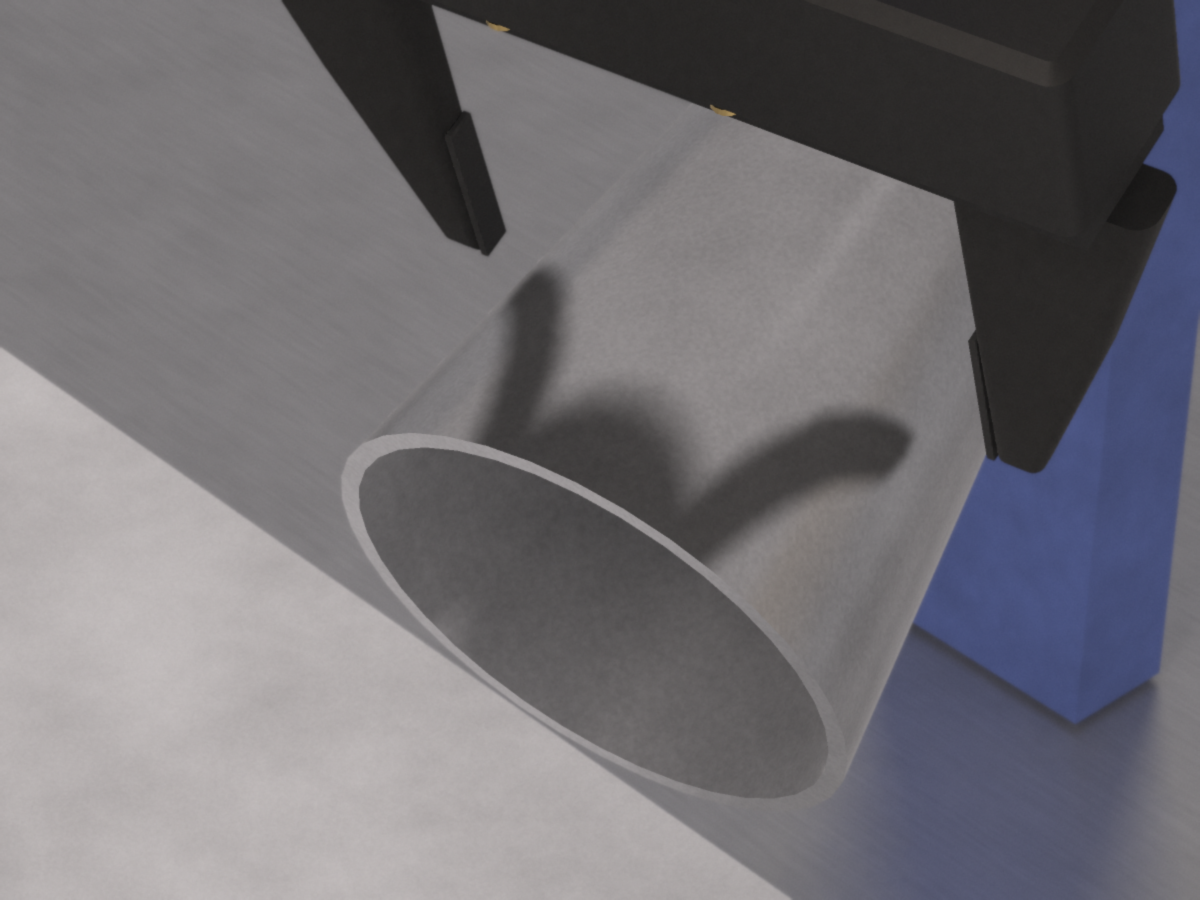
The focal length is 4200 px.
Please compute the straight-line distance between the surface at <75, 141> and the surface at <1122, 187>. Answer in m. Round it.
2.2 metres
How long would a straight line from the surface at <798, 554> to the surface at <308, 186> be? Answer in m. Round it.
2.1 metres
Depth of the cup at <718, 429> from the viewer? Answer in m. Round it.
0.6 metres
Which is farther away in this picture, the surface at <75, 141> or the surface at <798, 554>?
The surface at <75, 141>
